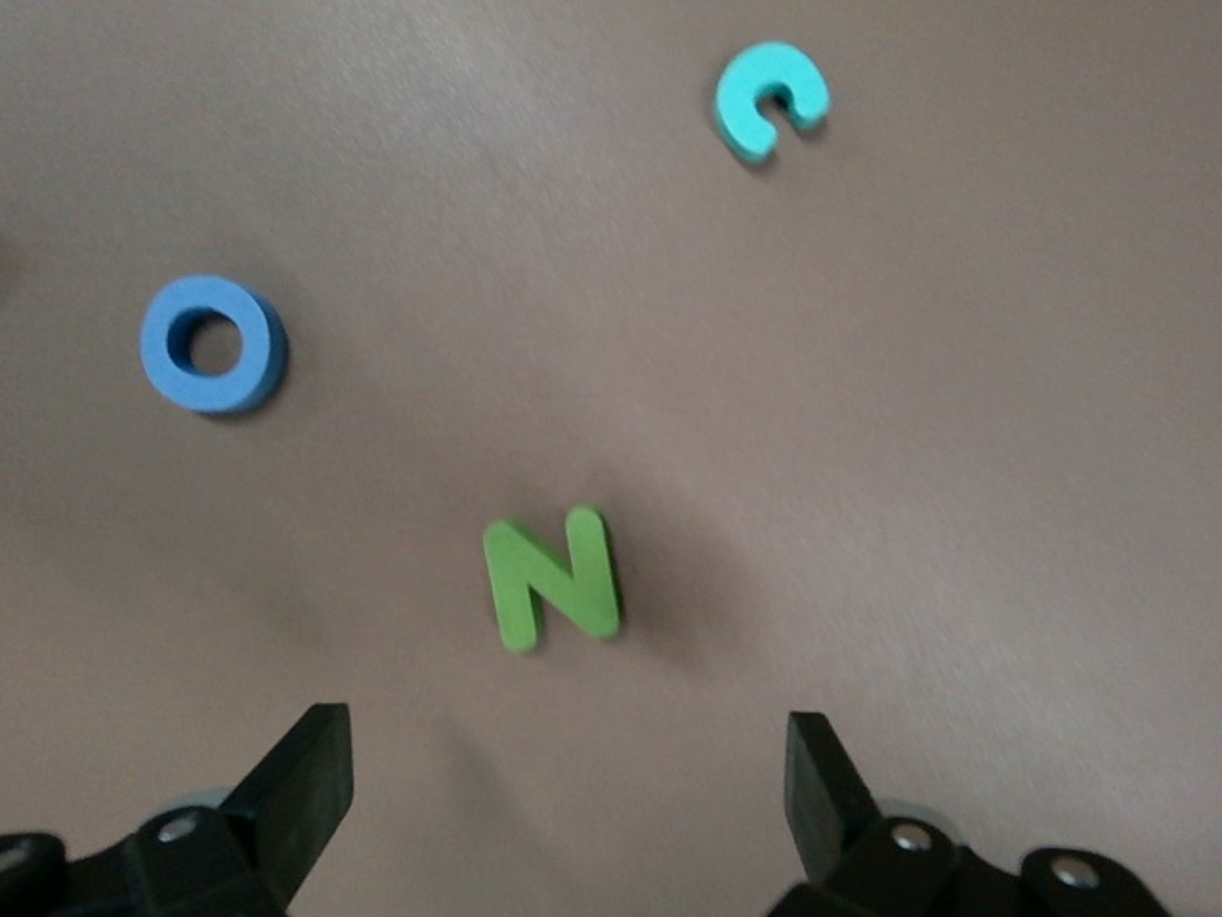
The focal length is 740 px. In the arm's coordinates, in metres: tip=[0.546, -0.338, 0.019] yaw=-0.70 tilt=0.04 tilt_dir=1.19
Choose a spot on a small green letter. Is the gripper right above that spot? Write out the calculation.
Small green letter: pixel (527, 574)
Spot straight below the gripper: (578, 705)
Offset right in the picture ≈ -0.011 m
Offset up in the picture ≈ 0.036 m
Picture right, in the arm's axes = (cos(yaw), sin(yaw)) = (cos(-0.70), sin(-0.70)) = (0.765, -0.644)
Picture up, in the arm's axes = (-sin(yaw), cos(yaw)) = (0.644, 0.765)
Move = offset right · picture right + offset up · picture up = -0.011 · (0.765, -0.644) + 0.036 · (0.644, 0.765) = (0.015, 0.035) m
New position = tip + move = (0.546, -0.338) + (0.015, 0.035) = (0.561, -0.303) m
Distance to move = √(0.015² + 0.035²) = 0.038 m
Lined up (within 0.02 m)? 0.038 ≥ 0.02, so no
